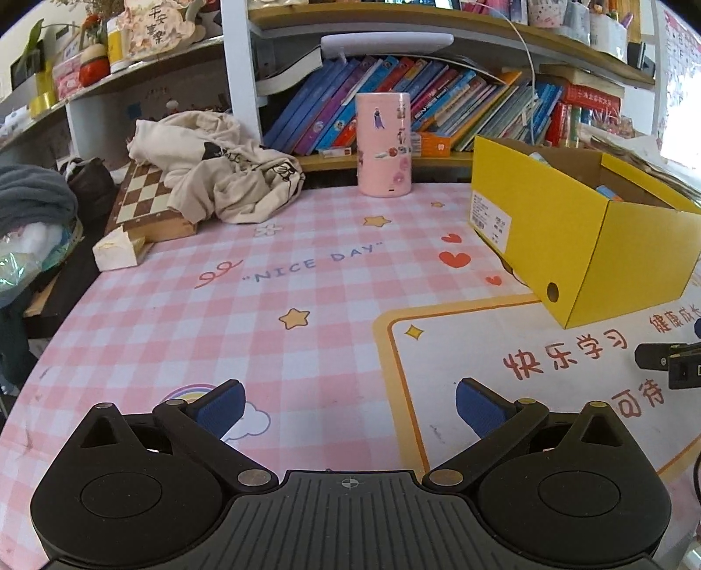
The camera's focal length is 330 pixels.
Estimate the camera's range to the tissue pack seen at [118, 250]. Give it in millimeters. Around 356 mm.
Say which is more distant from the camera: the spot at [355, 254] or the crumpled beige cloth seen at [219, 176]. The crumpled beige cloth seen at [219, 176].
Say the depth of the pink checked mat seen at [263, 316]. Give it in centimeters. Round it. Around 28 cm.
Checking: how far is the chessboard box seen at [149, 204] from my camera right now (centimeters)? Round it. Around 40 cm.
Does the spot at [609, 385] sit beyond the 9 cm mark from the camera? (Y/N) Y.
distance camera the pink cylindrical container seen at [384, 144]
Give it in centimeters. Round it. Around 44 cm.
